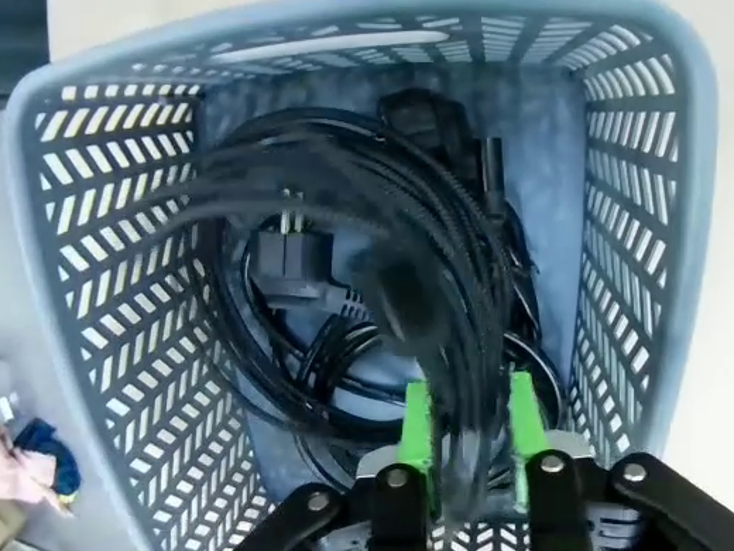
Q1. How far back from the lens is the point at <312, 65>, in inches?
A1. Looks like 8.4 inches.

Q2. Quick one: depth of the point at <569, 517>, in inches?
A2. Depth: 3.3 inches.

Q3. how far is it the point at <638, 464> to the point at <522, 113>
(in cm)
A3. Looks like 17.4 centimeters.

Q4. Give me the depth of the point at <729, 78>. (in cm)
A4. Somewhere near 19.4 centimeters.

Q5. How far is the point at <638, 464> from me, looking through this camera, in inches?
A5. It's roughly 3.7 inches from the lens.

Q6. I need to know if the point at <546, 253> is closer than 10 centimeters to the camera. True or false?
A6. False

